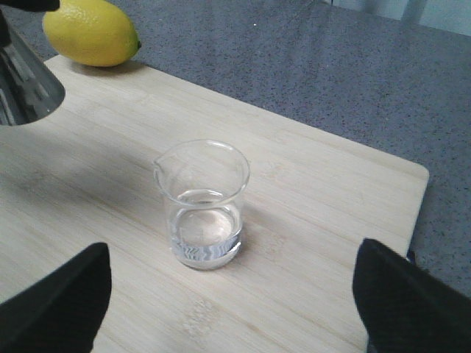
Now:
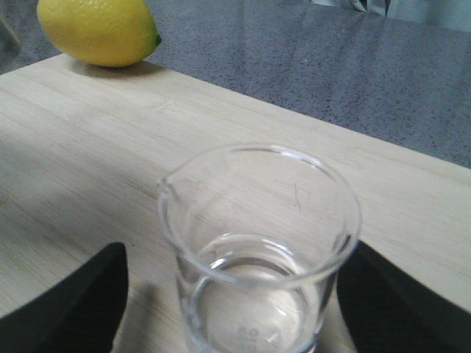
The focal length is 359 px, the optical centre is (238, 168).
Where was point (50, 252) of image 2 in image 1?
[84, 204]
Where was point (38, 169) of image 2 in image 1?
[63, 152]
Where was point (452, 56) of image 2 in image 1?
[377, 44]
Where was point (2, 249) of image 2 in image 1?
[53, 204]
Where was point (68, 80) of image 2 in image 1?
[70, 79]
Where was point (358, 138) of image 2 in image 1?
[285, 122]
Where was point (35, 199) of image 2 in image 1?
[66, 172]
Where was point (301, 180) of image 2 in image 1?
[243, 153]
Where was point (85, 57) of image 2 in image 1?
[82, 61]
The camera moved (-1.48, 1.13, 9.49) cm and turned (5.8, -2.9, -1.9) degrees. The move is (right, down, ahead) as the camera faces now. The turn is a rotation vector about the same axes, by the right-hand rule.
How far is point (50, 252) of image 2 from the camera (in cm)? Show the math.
Match in image 1: (84, 204)
Lens distortion: small
With the camera's turn undone = (84, 204) rotated by (-5.8, 2.9, 1.9) degrees = (101, 235)
Disparity in x = 101 − 50 = 51 px
Pixels from centre = 101 − 238 = -137 px
Depth = (focal length × move right − pixels from centre × move ahead) / disparity = (359 × (-1.48) − (-137) × 9.49) / 51 = (-531.32 − (-1300.13)) / 51 = 768.81 / 51 = 15.1 cm
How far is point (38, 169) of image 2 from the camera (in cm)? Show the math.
Match in image 1: (63, 152)
Lens distortion: small
With the camera's turn undone = (63, 152) rotated by (-5.8, 2.9, 1.9) degrees = (85, 183)
Disparity in x = 85 − 38 = 47 px
Pixels from centre = 85 − 238 = -153 px
Depth = (focal length × move right − pixels from centre × move ahead) / disparity = (359 × (-1.48) − (-153) × 9.49) / 47 = (-531.32 − (-1451.97)) / 47 = 920.65 / 47 = 19.6 cm
